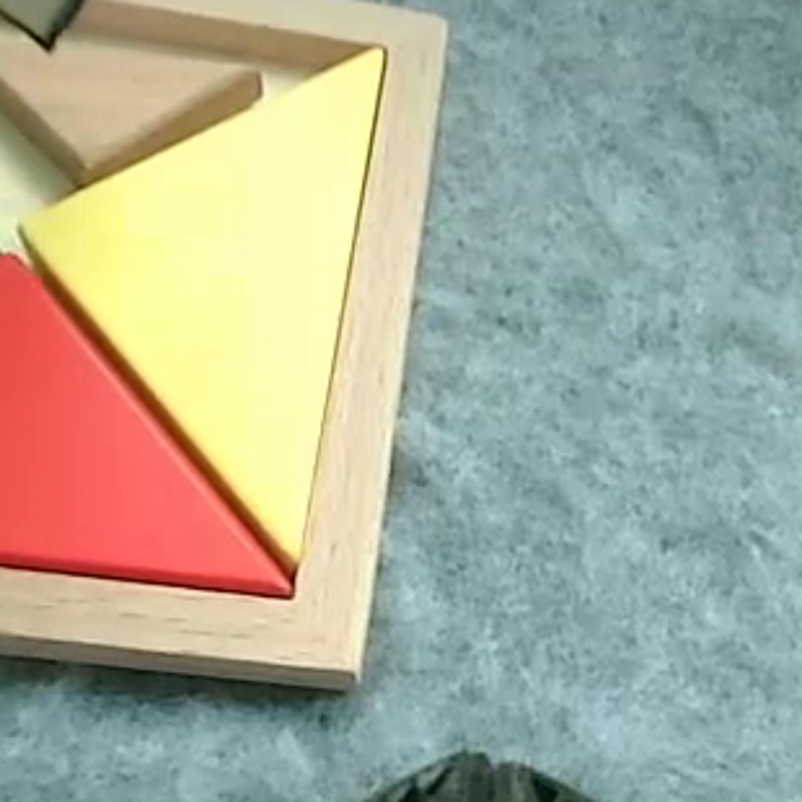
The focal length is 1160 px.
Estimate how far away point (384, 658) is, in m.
0.168
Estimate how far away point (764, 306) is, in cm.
20.4
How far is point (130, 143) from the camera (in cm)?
18.3
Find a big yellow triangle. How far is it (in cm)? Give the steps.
Pixel: (203, 257)
Opposite edges: (35, 258), (343, 310)
Size in the image = sqrt((343 - 35)^2 + (310 - 258)^2) = 312 px
Actual size ≈ 4.5 cm
Depth = focal length * actual size / size in the image = 1160 * 4.5 / 312 = 16.7 cm
